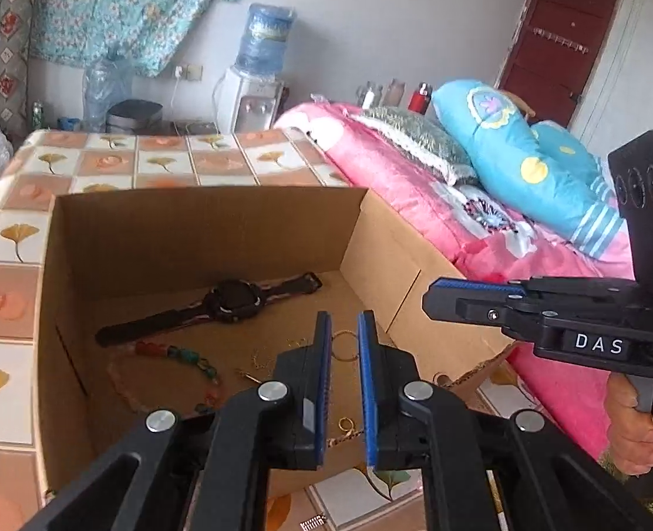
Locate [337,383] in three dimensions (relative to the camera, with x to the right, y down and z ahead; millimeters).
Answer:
(9, 105, 308)

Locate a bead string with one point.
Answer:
[180, 356]

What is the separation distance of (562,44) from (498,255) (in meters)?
2.85

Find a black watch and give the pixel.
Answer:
(232, 298)

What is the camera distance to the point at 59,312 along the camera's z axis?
0.18m

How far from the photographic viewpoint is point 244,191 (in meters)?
0.30

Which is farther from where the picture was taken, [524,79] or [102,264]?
[524,79]

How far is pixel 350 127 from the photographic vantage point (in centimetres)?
71.5

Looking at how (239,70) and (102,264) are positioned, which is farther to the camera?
(239,70)

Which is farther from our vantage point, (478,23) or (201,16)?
(478,23)

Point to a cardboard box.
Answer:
(202, 237)

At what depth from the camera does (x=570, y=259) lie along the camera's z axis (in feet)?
1.85

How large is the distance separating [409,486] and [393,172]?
0.50 meters

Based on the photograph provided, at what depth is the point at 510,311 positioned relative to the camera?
0.499 feet

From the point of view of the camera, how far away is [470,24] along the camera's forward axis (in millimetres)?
2148

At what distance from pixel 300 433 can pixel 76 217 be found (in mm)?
261

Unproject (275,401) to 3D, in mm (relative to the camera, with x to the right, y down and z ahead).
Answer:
(-12, 31, 78)

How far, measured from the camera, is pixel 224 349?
0.30 m

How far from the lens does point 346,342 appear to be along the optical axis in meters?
0.35

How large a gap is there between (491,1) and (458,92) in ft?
7.66
